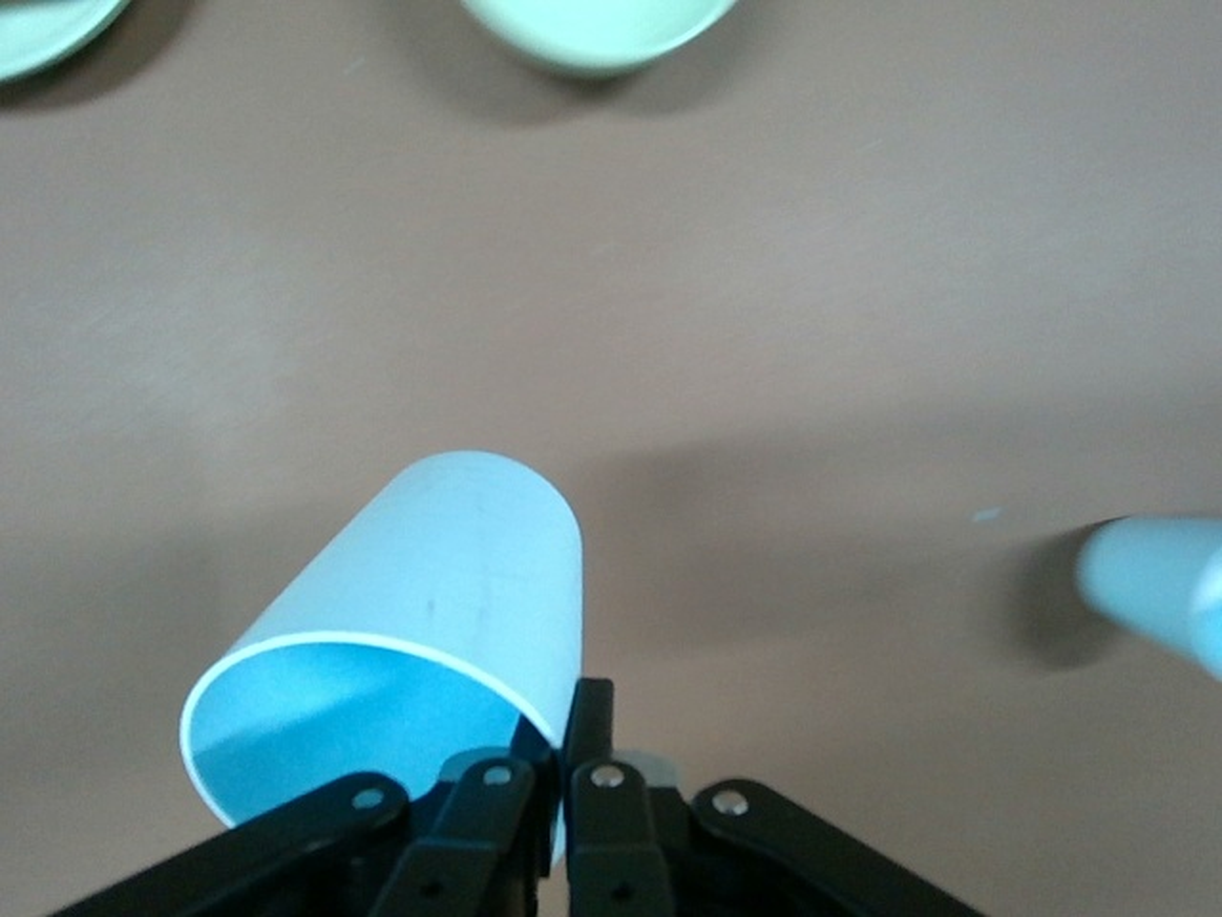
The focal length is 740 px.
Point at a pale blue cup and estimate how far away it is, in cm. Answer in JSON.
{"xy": [411, 619], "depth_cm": 11.9}
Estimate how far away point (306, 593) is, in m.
0.128
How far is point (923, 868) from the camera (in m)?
0.414
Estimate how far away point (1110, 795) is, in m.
0.427
